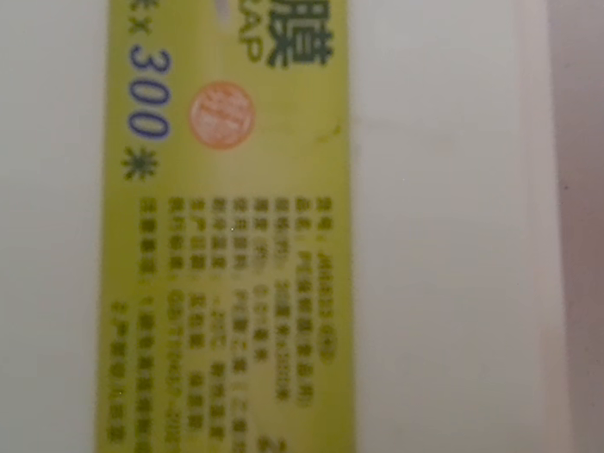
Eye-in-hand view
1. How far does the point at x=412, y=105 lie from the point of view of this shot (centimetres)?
Depth: 7 cm.
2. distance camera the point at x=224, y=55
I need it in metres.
Approximately 0.07 m.
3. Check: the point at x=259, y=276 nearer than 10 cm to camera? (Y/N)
Y
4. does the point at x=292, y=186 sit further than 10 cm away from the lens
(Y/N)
N
